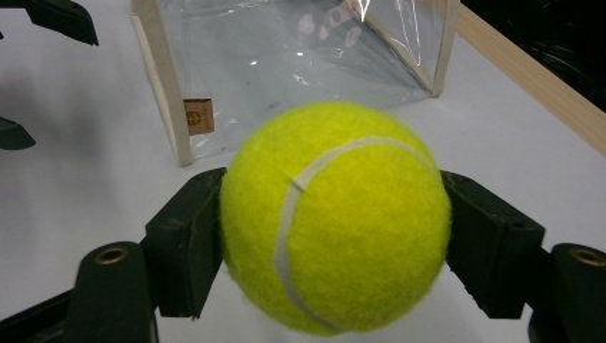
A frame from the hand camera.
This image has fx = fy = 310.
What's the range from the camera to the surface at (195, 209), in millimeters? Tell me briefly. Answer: The surface at (195, 209) lies at roughly 66 millimeters from the camera.
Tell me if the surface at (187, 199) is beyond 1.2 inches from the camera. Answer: yep
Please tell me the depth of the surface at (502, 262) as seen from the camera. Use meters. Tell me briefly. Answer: The distance from the camera to the surface at (502, 262) is 0.064 meters.
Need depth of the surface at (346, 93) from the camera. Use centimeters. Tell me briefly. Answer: The estimated depth of the surface at (346, 93) from the camera is 29.5 centimeters.
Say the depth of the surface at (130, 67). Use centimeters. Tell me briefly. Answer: Looking through the camera, the surface at (130, 67) is about 28.6 centimeters away.
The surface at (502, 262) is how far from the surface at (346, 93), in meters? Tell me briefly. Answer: The distance from the surface at (346, 93) to the surface at (502, 262) is 0.249 meters.
